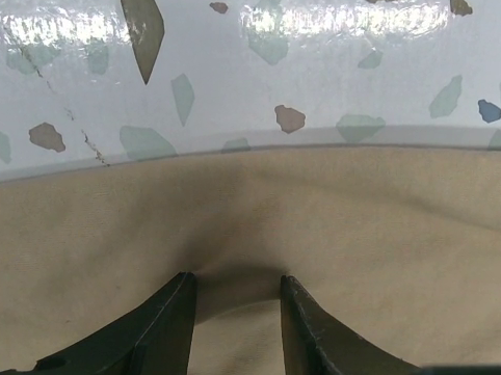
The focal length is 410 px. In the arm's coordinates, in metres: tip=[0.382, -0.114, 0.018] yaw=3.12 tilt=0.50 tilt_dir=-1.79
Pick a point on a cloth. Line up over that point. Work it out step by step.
Cloth: at (445, 253)
Spot straight below the gripper: (236, 277)
Gap right in the image ≈ 0.082 m
Gap up in the image ≈ 0.008 m
Image right, in the arm's axes = (cos(yaw), sin(yaw)) = (cos(3.12), sin(3.12)) = (-1.000, 0.022)
Image up, in the arm's axes = (-sin(yaw), cos(yaw)) = (-0.022, -1.000)
Move = gap right · image right + gap up · image up = 0.082 · (-1.000, 0.022) + 0.008 · (-0.022, -1.000) = (-0.082, -0.006) m
New position = tip + move = (0.382, -0.114) + (-0.082, -0.006) = (0.300, -0.120) m
Distance to move = √((-0.082)² + (-0.006)²) = 0.082 m
Lined up already (within 0.02 m)? 0.082 ≥ 0.02, so no
